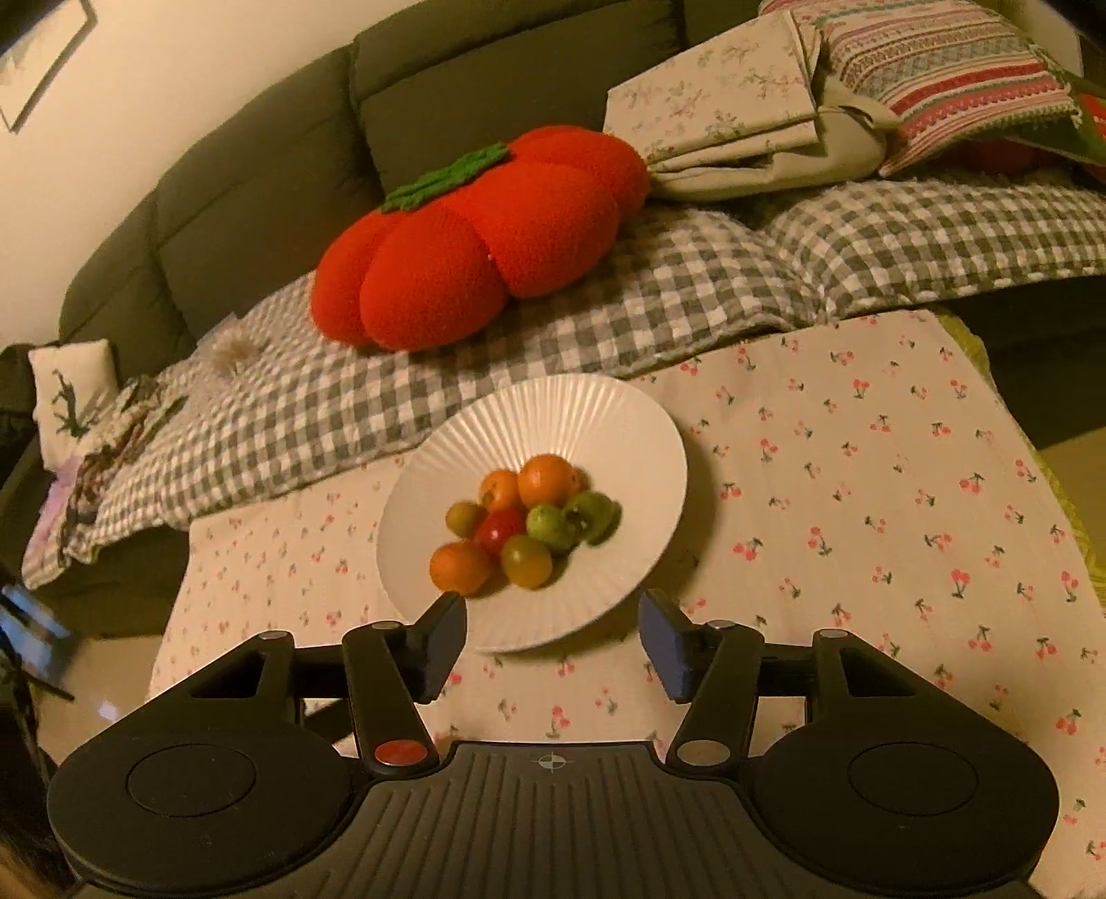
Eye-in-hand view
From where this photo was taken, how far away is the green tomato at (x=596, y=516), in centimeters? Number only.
30.1

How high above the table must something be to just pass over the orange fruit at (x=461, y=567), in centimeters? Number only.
4.9

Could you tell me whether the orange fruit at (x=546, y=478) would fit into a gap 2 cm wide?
No

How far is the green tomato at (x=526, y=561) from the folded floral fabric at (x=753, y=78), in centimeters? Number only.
55.4

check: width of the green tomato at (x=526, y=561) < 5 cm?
Yes

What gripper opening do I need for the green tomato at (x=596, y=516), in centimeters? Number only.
3.1

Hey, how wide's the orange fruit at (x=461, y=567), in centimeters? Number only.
3.4

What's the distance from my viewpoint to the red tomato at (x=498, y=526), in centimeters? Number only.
32.3

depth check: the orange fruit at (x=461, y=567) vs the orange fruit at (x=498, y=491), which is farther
orange fruit at (x=498, y=491)

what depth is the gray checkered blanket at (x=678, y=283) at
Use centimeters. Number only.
41.2

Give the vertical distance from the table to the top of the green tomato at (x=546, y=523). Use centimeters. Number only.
3.6

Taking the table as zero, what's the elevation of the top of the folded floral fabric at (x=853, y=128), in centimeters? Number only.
14.6

